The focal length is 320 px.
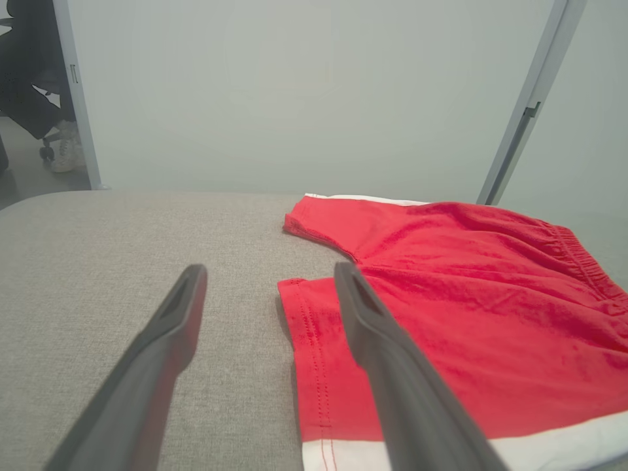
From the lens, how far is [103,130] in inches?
24.44

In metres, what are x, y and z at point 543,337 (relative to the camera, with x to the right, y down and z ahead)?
(0.176, 0.079, 0.269)

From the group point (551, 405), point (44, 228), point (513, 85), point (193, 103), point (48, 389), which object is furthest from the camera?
point (513, 85)

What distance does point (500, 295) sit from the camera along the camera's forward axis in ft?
0.94

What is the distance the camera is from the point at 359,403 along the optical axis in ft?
0.64

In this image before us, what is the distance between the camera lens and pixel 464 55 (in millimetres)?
679

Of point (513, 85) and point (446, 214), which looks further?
point (513, 85)

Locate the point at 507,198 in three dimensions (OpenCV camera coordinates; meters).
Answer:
(0.490, -0.094, 0.877)

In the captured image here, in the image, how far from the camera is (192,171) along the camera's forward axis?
70.7 cm

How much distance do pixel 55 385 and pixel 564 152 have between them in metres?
1.04

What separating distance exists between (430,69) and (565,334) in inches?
23.13

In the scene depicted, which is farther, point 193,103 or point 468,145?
point 468,145

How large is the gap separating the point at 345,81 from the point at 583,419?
630 millimetres

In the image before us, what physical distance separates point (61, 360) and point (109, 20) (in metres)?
0.60

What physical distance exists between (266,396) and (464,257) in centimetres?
23.8

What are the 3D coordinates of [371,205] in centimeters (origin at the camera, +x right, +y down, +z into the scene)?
(7.7, -4.0, 45.2)

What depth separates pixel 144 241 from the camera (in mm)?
323

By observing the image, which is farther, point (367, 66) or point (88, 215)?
point (367, 66)

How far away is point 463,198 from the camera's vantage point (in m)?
0.85

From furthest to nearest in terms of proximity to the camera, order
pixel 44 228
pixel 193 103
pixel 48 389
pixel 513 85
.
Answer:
1. pixel 513 85
2. pixel 193 103
3. pixel 44 228
4. pixel 48 389

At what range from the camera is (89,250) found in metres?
0.30

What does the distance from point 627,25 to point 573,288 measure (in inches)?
29.36

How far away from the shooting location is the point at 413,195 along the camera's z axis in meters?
0.83
